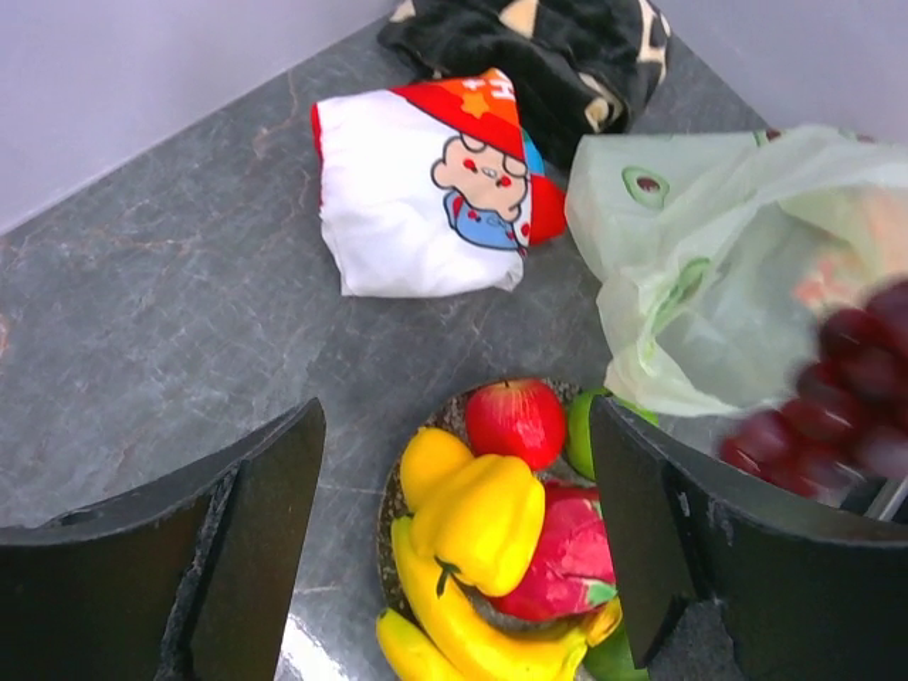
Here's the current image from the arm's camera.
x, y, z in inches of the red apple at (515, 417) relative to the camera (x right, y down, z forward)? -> [1.6, 2.3, 16.7]
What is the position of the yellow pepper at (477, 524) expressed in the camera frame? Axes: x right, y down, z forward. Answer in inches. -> [0.4, 4.4, 13.6]
